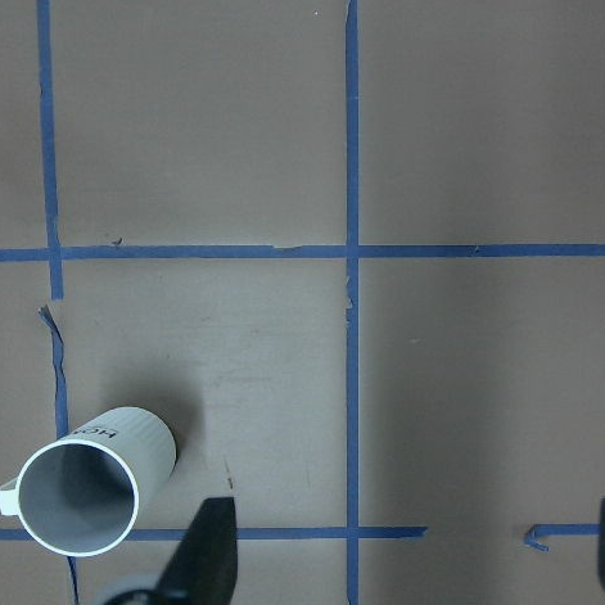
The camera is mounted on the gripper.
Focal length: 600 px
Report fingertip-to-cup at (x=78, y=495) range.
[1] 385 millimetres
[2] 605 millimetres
[1] 385 millimetres
